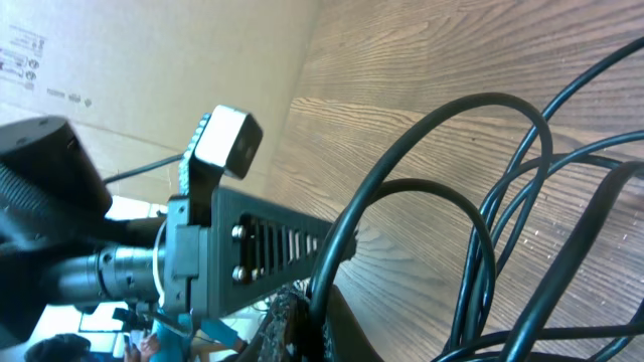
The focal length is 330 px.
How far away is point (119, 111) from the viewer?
727 mm

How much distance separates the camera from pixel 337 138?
23.08 inches

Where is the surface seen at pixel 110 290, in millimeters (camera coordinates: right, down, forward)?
(-127, 67, 196)

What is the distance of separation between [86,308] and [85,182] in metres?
0.092

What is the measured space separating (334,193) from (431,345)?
283 millimetres

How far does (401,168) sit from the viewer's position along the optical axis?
1.356 feet

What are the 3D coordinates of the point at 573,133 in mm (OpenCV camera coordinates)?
(194, -35, 247)

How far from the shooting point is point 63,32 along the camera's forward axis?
65.9 cm

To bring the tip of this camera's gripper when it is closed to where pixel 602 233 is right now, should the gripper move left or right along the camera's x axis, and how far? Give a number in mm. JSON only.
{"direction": "right", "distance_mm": 190}

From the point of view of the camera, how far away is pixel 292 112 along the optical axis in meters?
0.844

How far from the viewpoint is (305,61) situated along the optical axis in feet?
2.755

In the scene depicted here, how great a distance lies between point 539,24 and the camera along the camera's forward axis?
0.292 meters

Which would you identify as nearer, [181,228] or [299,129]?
[181,228]

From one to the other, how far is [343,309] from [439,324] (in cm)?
28.2

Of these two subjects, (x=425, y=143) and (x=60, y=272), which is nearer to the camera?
(x=60, y=272)

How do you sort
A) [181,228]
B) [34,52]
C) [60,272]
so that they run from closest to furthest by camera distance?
[181,228]
[60,272]
[34,52]

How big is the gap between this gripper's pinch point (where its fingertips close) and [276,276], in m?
0.077

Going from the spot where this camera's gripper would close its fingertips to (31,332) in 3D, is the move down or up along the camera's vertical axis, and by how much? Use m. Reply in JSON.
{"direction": "down", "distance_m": 0.058}

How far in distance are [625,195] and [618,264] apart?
45 mm

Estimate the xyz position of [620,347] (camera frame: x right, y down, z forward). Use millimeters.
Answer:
(179, 100, 193)

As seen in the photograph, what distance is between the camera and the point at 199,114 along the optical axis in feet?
2.606

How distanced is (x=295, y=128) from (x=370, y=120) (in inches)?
12.71

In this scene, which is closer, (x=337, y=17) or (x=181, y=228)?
(x=181, y=228)

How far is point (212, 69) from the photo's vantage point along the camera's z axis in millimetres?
784

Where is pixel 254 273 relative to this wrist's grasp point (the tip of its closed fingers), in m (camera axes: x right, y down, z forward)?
(-0.033, 0.013, 0.071)

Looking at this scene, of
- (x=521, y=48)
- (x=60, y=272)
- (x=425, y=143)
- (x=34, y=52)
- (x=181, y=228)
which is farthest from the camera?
(x=34, y=52)

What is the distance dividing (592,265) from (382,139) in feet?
0.941
